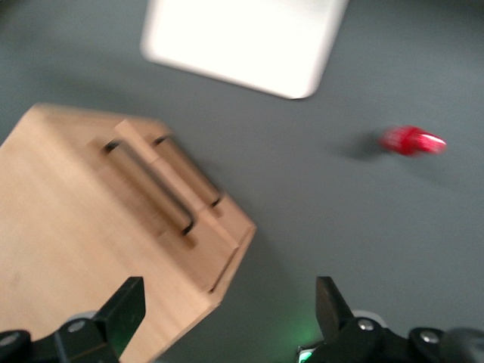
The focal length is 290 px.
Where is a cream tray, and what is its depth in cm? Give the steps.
Pixel: (242, 38)
Endpoints: (141, 49), (330, 49)
Size in pixels = 330 − 141 = 189 px
Physical size ≈ 41.3 cm
Depth = focal length × physical size ÷ size in pixels = 290 × 41.3 ÷ 189 = 63.4 cm
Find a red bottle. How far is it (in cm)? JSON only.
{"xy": [411, 142], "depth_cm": 49.5}
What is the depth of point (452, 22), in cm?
53.0
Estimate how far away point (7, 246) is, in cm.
40.9
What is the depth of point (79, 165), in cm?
37.1
